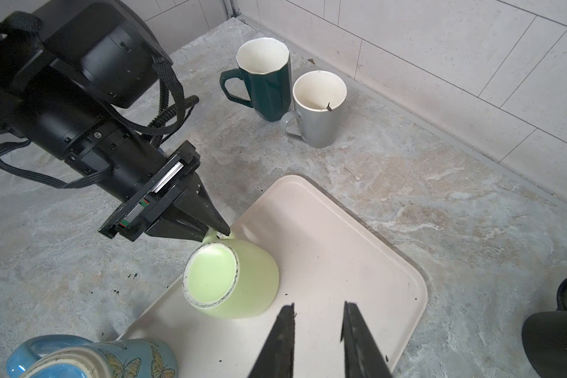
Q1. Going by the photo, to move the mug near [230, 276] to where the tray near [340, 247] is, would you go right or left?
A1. Right.

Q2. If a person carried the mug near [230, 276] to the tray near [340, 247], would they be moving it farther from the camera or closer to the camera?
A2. Farther.

